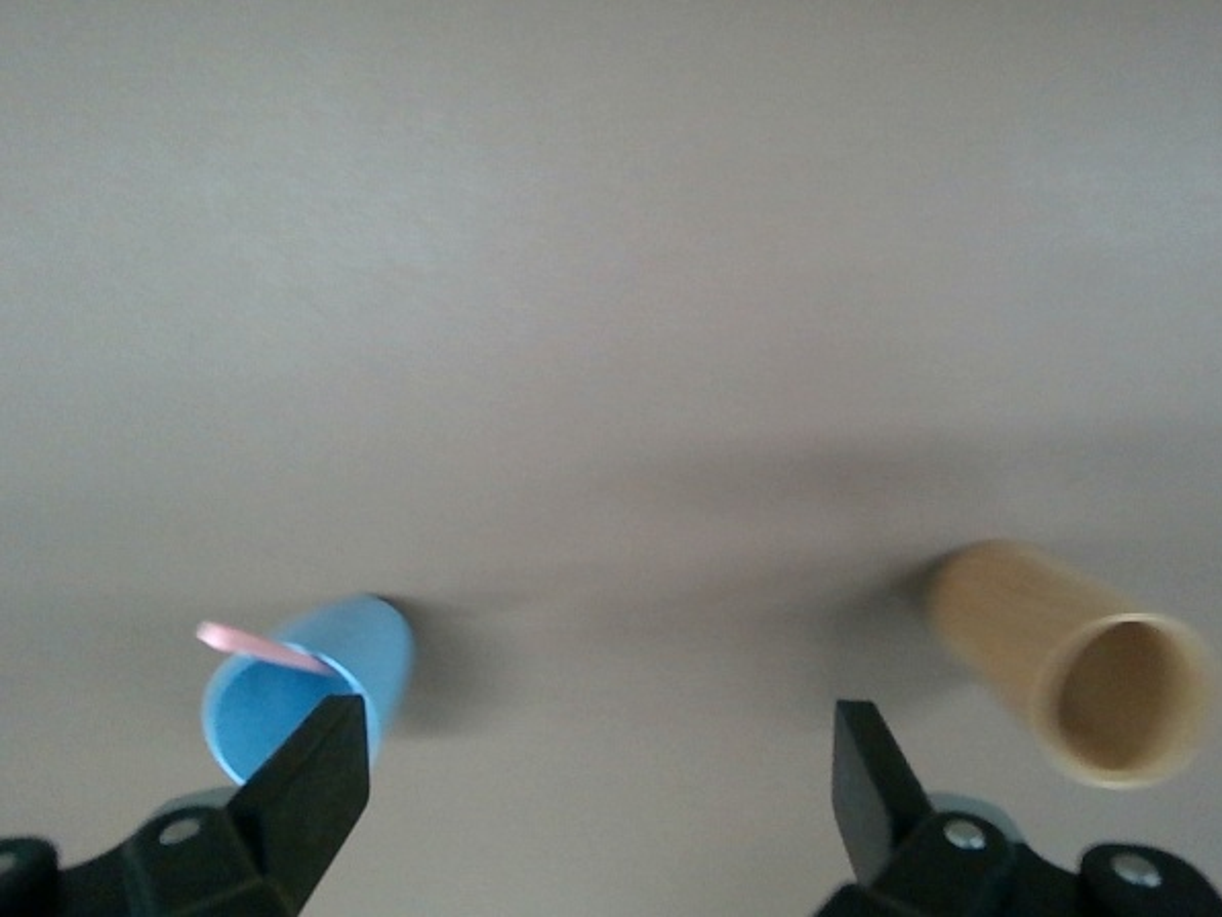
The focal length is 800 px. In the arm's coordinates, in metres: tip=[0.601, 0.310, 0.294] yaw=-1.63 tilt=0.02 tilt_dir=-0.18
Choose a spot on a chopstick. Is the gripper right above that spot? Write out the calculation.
Chopstick: at (263, 645)
Going straight down, the gripper lands at: (636, 479)
Error right in the picture ≈ -0.167 m
Error up in the picture ≈ -0.055 m
Picture right, in the arm's axes = (cos(yaw), sin(yaw)) = (cos(-1.63), sin(-1.63)) = (-0.059, -0.998)
Picture up, in the arm's axes = (-sin(yaw), cos(yaw)) = (0.998, -0.059)
Move = error right × picture right + error up × picture up = -0.167 × (-0.059, -0.998) + (-0.055) × (0.998, -0.059) = (-0.045, 0.170) m
Target = tip + move = (0.601, 0.310) + (-0.045, 0.170) = (0.556, 0.480) m
Length of the move = √((-0.045)² + 0.170²) = 0.176 m
Lined up (within 0.02 m)? 0.176 ≥ 0.02, so no
